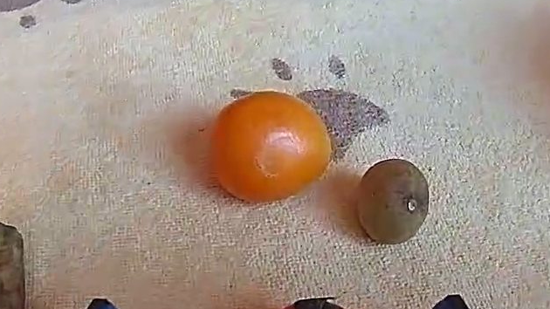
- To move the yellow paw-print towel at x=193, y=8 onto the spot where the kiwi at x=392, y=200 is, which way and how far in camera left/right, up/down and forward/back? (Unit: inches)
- right 3.2 inches / down 3.6 inches / back 3.7 inches
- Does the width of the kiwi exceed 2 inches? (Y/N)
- N
